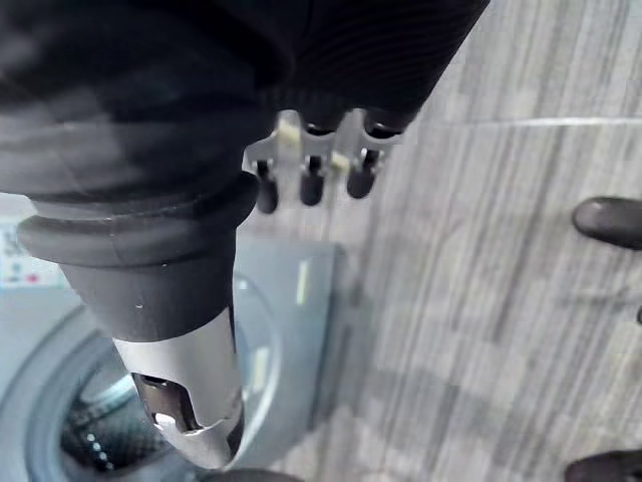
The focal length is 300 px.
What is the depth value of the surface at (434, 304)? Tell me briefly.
About 69 centimetres.
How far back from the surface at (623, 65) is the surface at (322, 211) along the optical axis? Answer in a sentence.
The surface at (322, 211) is farther by 43 centimetres.
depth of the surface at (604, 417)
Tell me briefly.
Depth: 51 centimetres.
